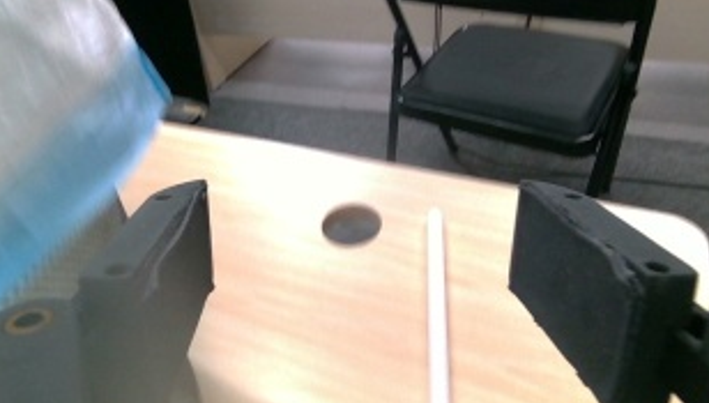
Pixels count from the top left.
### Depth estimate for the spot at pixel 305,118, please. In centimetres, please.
185 centimetres

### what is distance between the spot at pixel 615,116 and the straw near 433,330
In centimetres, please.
77 centimetres

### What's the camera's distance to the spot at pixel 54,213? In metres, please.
0.12 metres

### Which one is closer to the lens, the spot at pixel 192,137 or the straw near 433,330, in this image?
The straw near 433,330

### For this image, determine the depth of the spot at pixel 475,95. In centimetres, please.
98 centimetres

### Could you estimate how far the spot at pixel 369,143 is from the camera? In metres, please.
1.68 metres

